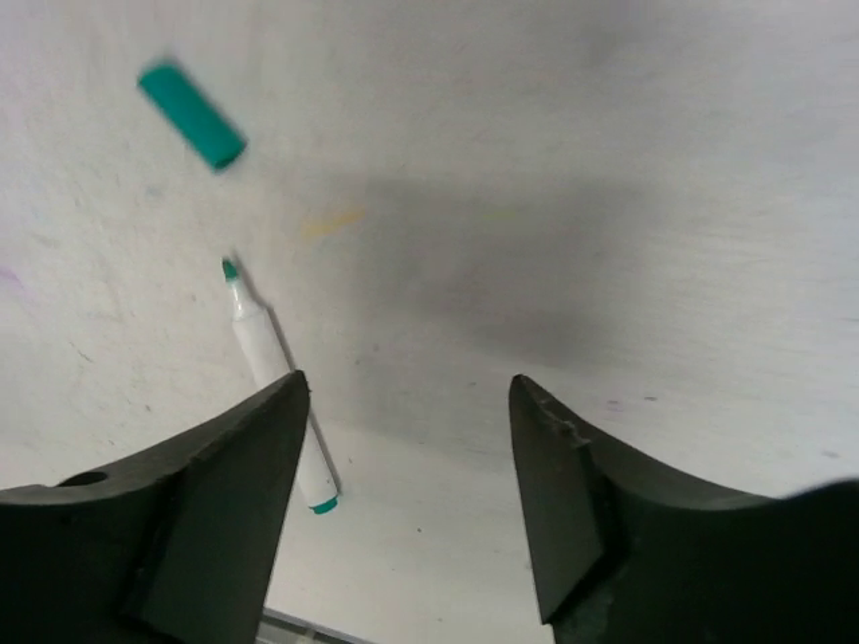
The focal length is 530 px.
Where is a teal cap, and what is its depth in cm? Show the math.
Position in the image: (163, 81)
Edges: (150, 66), (233, 159)
Span in the image = √((233 − 150)² + (159 − 66)²) = 125 px
Actual span ≈ 3.3 cm
Distance = focal length × actual span ÷ span in the image = 530 × 3.3 ÷ 125 = 14.0 cm
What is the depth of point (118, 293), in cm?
20.0
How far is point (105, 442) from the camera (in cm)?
25.4
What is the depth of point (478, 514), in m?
0.21
